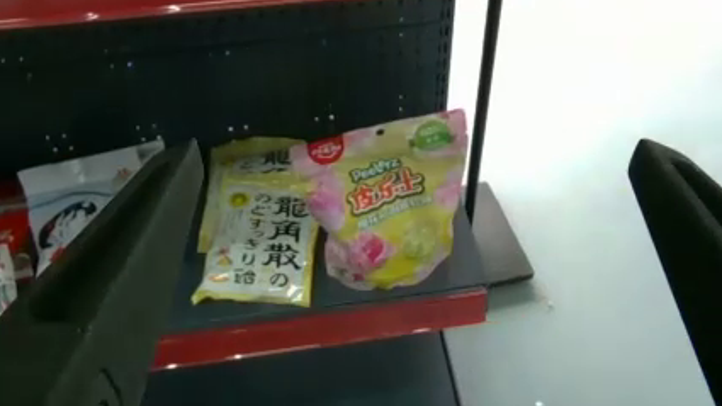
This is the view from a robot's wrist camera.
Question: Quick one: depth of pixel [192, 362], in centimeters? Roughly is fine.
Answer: 64 centimeters

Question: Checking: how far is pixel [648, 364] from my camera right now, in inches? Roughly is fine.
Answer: 47 inches

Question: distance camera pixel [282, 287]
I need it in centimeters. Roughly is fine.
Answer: 63 centimeters

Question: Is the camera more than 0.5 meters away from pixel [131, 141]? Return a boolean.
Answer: True

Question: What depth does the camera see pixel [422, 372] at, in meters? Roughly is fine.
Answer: 1.01 meters

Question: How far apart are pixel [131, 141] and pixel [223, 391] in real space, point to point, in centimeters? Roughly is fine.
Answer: 47 centimeters

